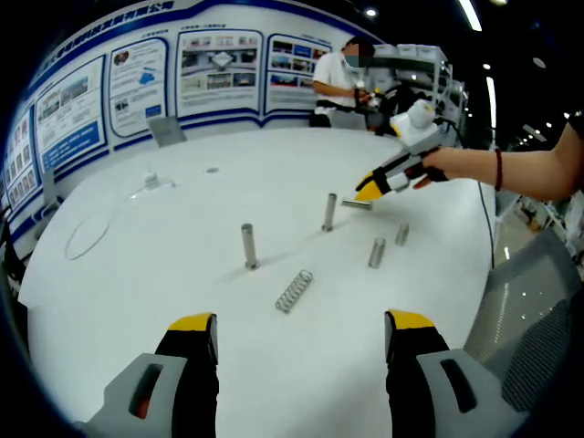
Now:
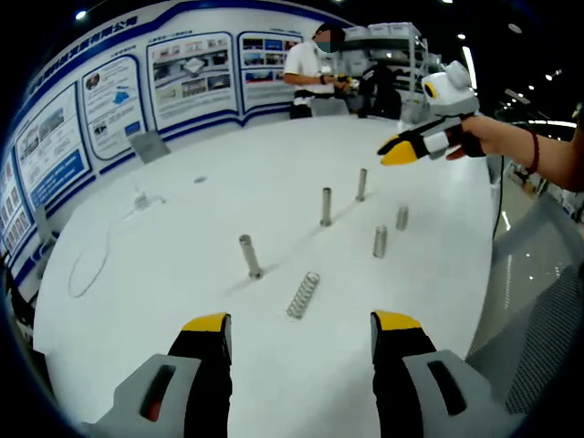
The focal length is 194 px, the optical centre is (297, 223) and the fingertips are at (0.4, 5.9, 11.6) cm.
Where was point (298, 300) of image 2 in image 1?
[288, 295]
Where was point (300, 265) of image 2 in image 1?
[295, 263]
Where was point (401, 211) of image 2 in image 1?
[401, 228]
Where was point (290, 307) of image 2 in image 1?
[279, 300]
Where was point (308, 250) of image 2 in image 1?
[306, 251]
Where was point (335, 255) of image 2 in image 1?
[331, 259]
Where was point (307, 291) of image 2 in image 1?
[298, 288]
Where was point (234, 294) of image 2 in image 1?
[228, 281]
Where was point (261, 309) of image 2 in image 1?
[251, 299]
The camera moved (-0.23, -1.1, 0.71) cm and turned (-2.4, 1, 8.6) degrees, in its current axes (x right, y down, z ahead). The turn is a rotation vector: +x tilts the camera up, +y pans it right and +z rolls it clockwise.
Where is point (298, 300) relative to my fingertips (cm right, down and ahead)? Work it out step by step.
Same point in image 1: (288, 295)
Lens distortion: too large to triangulate
Depth: about 18.0 cm
Right of the camera: about 0.1 cm
Down from the camera: about 7.6 cm
From the fingertips = (right, down, depth) - fingertips = (0.1, 7.6, 18.0) - (0.4, 5.9, 11.6) = (-0.3, 1.7, 6.4) cm
Would the fingertips close on that exact spot? no
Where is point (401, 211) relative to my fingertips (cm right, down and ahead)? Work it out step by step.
Same point in image 1: (401, 228)
Lens distortion: small
Without the rotation = (401, 228) rotated by (2.4, -1, -8.6) degrees = (396, 205)
Parallax in y = 205 - 211 = -6 px, too small to triangulate
Depth: about 28.3 cm
Right of the camera: about 16.9 cm
Down from the camera: about -2.1 cm
From the fingertips = (right, down, depth) - fingertips = (16.9, -2.1, 28.3) - (0.4, 5.9, 11.6) = (16.5, -8.0, 16.7) cm
Would the fingertips close on that exact spot? no
